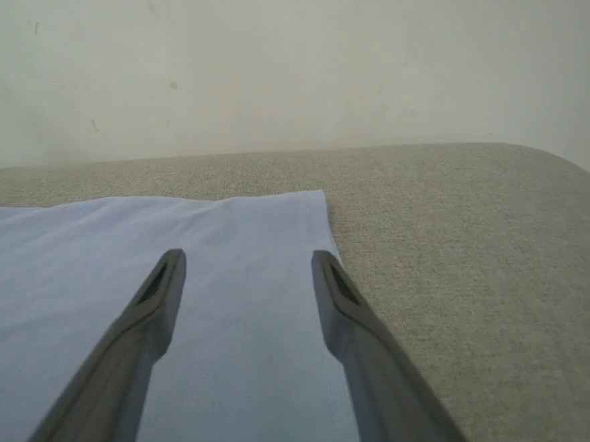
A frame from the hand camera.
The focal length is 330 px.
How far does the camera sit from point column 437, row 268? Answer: 8.1 inches
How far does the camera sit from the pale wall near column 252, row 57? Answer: 16.2 inches
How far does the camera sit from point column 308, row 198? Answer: 9.9 inches
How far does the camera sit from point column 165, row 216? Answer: 9.0 inches
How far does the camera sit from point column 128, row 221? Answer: 8.9 inches
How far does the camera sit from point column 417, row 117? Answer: 19.2 inches
